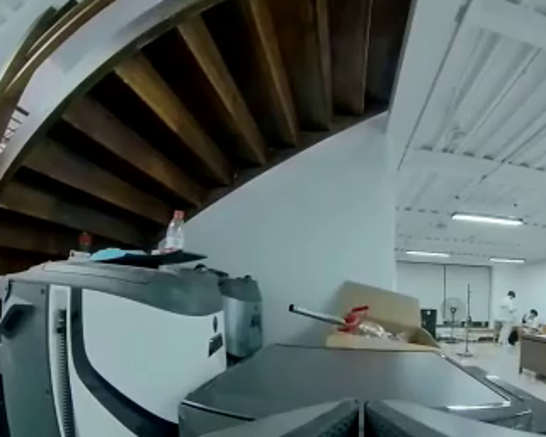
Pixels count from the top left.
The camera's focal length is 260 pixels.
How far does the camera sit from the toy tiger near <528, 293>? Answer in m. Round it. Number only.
Can't see any toy tiger.
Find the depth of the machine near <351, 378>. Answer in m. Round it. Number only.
0.5
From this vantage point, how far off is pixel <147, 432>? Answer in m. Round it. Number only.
0.5
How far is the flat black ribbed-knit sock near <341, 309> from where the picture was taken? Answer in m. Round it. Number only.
Not in the image.
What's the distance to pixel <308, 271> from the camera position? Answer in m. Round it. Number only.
1.7
